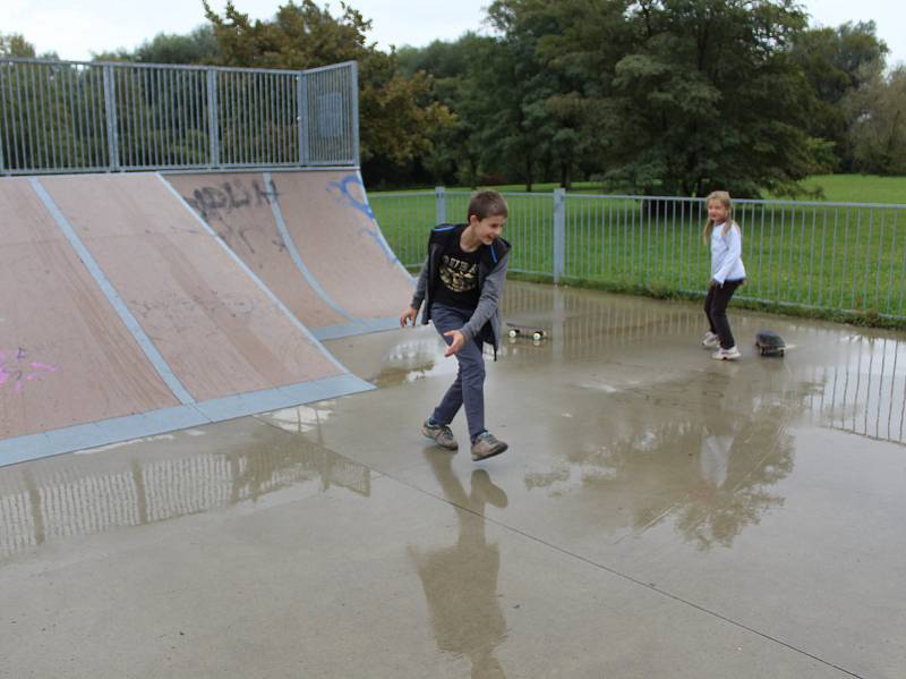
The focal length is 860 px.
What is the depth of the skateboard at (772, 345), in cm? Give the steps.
Edges: (755, 343), (785, 343)
True size ≈ 28.4 cm
Size in the image = 785 − 755 = 30 px
Distance from the camera = focal length × true size / size in the image = 860 × 28.4 / 30 = 814.1 cm
